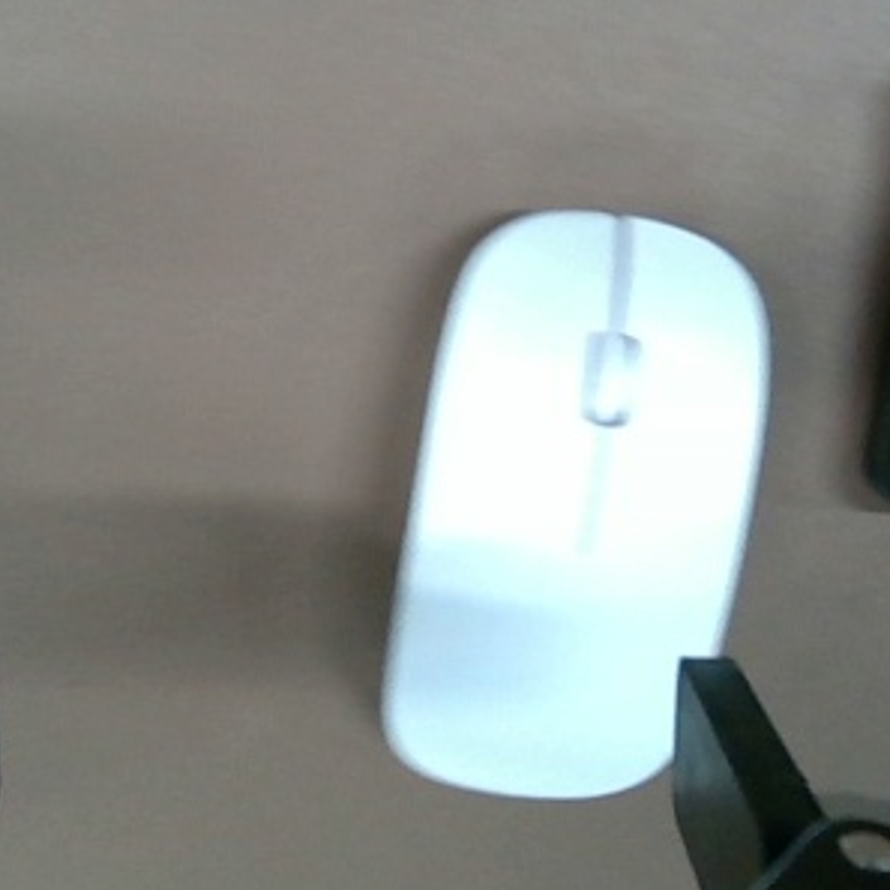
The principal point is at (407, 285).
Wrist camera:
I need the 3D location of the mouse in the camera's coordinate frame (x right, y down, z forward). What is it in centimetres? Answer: (3.1, 1.5, 19.0)
